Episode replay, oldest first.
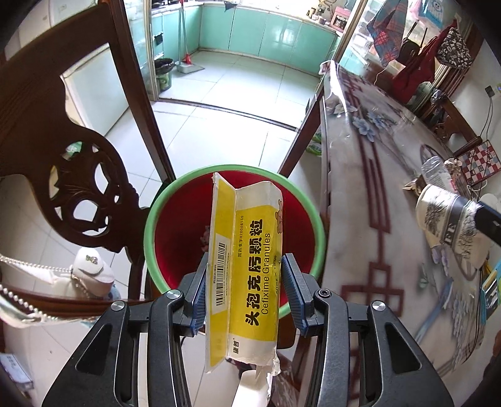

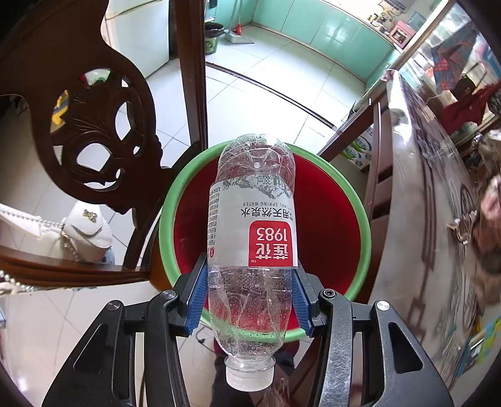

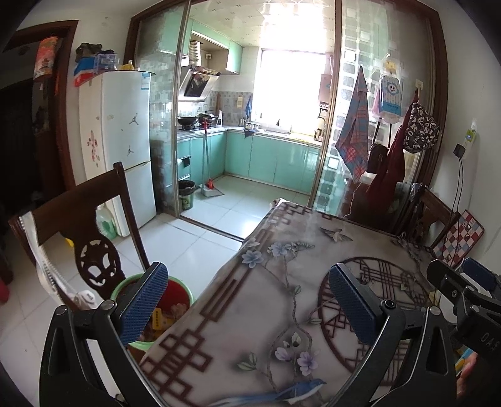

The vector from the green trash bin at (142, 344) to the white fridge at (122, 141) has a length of 146 cm.
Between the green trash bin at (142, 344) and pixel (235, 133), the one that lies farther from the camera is pixel (235, 133).
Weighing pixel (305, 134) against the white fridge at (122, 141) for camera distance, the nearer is the white fridge at (122, 141).
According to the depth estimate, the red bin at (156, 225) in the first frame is 24 cm from the camera.
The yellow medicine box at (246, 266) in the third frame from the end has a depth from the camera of 11 cm.
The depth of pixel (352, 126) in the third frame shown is 93 cm.
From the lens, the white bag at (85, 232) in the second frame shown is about 20 cm away.
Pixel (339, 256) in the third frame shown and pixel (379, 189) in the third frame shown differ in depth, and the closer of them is pixel (339, 256) in the third frame shown.
